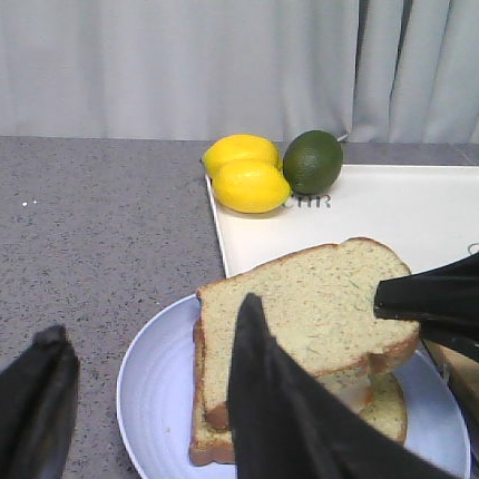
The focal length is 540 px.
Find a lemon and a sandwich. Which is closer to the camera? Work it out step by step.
Lemon: at (250, 186), depth ≈ 57.1 cm
Sandwich: at (316, 290), depth ≈ 35.2 cm
Compare the depths: 35.2 < 57.1
Closer to the camera: sandwich
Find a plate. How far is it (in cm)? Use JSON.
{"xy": [154, 392], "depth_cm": 38.3}
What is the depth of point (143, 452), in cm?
33.2
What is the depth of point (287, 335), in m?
0.34
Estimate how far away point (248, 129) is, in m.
0.76
